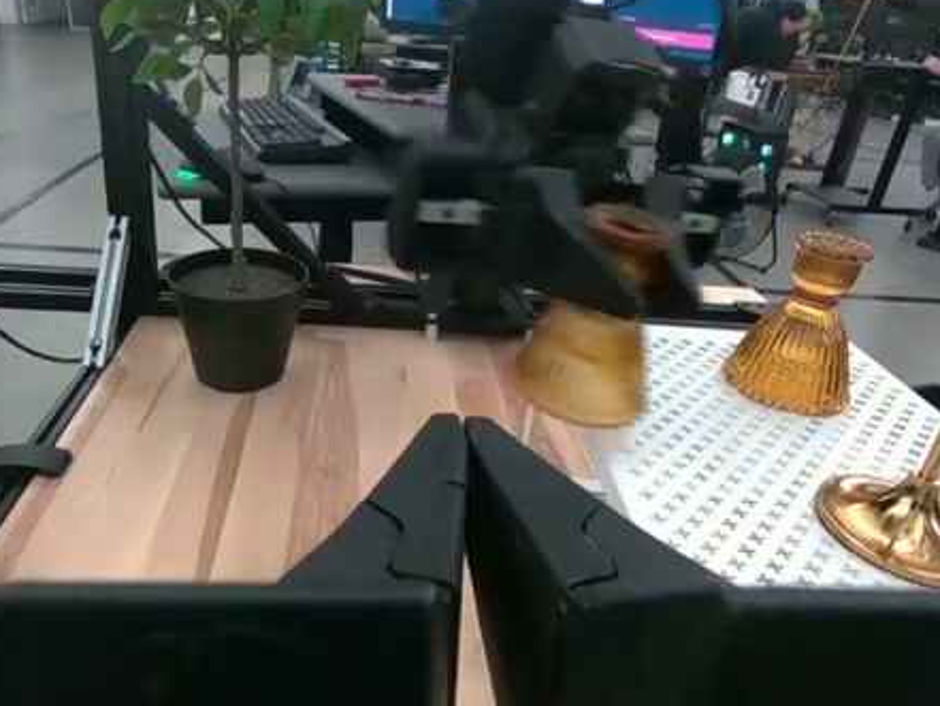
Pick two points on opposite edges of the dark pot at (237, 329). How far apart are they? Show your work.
Real size ≈ 9.4 cm
Edge pixels: (182, 321), (295, 321)
Size in pixels = 295 − 182 = 113 px
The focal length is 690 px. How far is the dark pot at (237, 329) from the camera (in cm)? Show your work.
Depth = focal length × real size / size in pixels = 690 × 9.4 / 113 = 57.4 cm
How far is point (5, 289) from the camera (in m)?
0.722
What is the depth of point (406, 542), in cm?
6.5
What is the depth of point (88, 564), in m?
0.421
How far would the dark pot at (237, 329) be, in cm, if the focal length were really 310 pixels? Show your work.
Depth = focal length × real size / size in pixels = 310 × 9.4 / 113 = 25.8 cm
